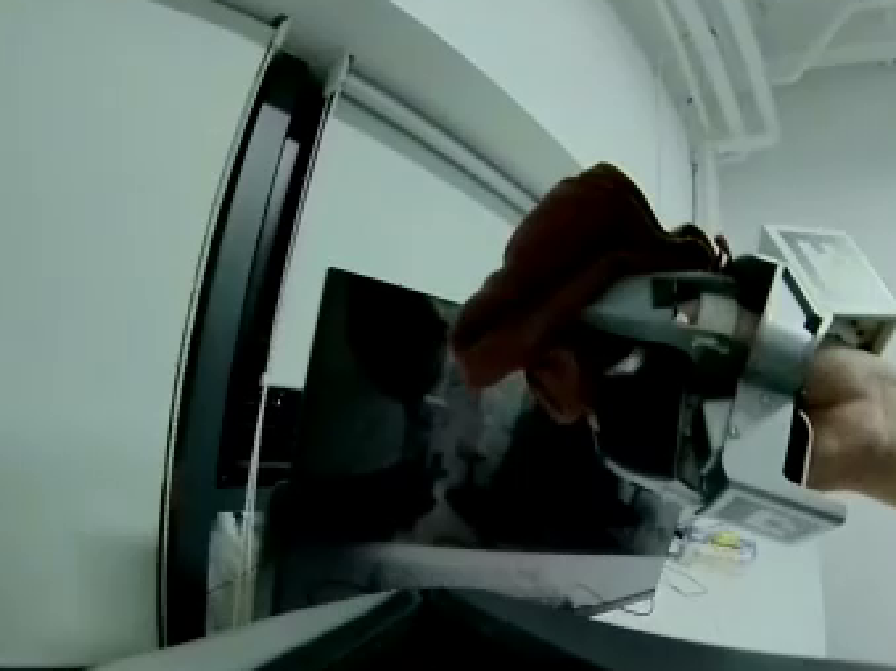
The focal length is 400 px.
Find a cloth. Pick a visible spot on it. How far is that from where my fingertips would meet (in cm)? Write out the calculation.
Where the fingertips would meet: pixel (447, 578), depth ≈ 11.0 cm
Cloth: pixel (596, 233), depth ≈ 18.0 cm
Ahead = object depth − fingertip depth = 18.0 − 11.0 = 7.0 cm
Right of the fingertips ≈ 7.9 cm
Down from the fingertips ≈ -13.4 cm
Total distance = √(ahead² + right² + down²) = √(7.0² + 7.9² + (-13.4)²) = 17.1 cm
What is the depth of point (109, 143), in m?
0.427
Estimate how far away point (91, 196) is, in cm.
42.7
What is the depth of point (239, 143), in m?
0.559
